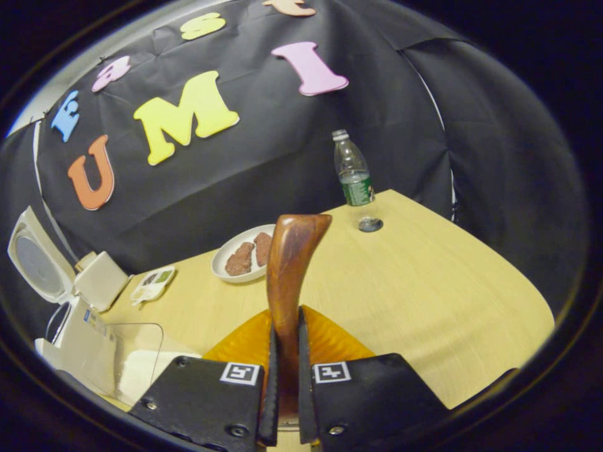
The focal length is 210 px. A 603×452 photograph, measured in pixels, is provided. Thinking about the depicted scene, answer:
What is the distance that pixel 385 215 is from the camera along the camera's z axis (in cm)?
45.5

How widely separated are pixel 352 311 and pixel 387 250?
0.15 m

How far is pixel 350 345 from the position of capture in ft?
0.29

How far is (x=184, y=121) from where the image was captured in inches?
19.85

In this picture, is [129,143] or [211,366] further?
[129,143]

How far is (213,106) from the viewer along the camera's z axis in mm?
502

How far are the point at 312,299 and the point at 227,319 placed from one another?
0.15 meters

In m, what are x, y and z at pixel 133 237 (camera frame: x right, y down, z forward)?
(-0.645, 0.048, 0.576)

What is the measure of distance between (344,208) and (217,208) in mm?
410

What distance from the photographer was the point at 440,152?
0.62 m

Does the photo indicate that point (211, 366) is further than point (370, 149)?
No

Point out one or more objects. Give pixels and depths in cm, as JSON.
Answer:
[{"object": "wooden spoon", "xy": [289, 277], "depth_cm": 9.7}, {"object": "plate", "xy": [220, 265], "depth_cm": 44.0}, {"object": "bottle", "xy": [353, 172], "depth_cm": 36.6}]

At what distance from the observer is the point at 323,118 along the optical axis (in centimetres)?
55.2

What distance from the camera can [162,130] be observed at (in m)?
0.50

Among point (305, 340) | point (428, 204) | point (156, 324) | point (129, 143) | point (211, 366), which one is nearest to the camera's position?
point (211, 366)

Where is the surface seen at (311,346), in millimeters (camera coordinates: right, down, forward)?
(7, 73, 89)

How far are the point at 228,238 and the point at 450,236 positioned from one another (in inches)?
25.95

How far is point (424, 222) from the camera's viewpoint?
1.219 feet
